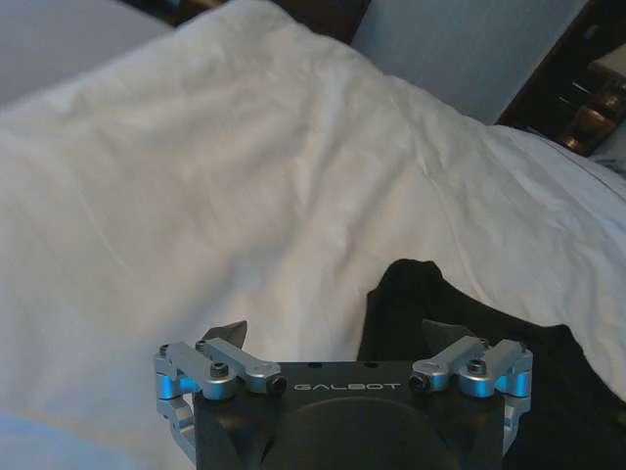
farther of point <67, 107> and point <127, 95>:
Point <127, 95>
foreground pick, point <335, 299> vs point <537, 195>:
Point <335, 299>
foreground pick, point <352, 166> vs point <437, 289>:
Point <437, 289>
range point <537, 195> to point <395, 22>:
266 cm
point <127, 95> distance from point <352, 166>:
29 cm
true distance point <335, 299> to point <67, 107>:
28 cm
